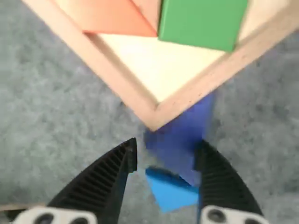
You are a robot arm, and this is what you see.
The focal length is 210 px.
pixel (245, 132) camera range:
131 mm
depth to the green square near (201, 21):
95 mm
pixel (94, 131) depth value:
133 mm
pixel (170, 47) camera distance:
108 mm
nearer item, pixel (172, 207) vs pixel (141, 106):
Pixel (141, 106)
camera proximity pixel (32, 181) vs pixel (247, 75):
Pixel (247, 75)
